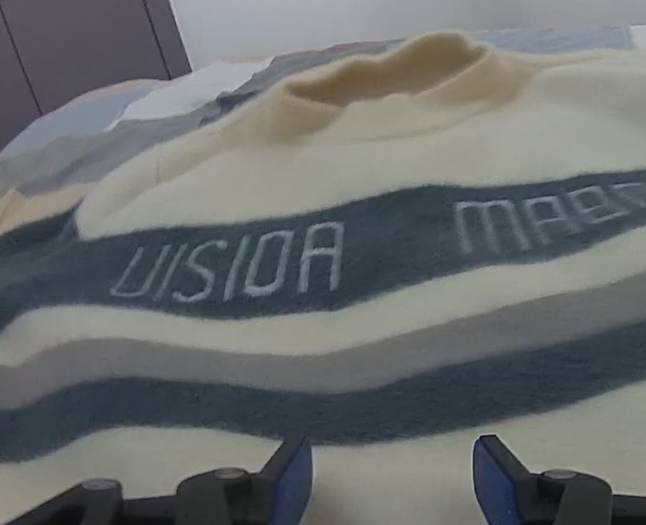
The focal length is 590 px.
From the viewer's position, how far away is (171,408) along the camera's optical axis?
236mm

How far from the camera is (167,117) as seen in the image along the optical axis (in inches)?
28.29

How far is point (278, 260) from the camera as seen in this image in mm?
317

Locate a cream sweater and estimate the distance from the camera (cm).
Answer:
[382, 261], 29.7 cm

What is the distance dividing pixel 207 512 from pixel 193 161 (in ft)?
1.298

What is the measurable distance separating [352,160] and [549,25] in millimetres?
826

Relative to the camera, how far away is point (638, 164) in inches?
11.96

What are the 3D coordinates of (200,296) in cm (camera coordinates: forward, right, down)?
(29.5, -6.2, 1.6)

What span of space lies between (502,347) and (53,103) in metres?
1.657

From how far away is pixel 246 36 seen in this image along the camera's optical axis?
4.102ft

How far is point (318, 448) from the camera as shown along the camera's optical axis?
206mm

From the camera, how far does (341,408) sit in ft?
0.725

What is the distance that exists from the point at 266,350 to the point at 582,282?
0.141m

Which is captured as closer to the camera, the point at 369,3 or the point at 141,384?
the point at 141,384

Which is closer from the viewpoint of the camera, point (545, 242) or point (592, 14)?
point (545, 242)

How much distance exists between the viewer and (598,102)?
0.375m

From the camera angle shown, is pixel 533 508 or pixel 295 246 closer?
pixel 533 508

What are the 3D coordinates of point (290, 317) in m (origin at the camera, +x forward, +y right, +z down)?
(0.275, -0.015, 0.025)
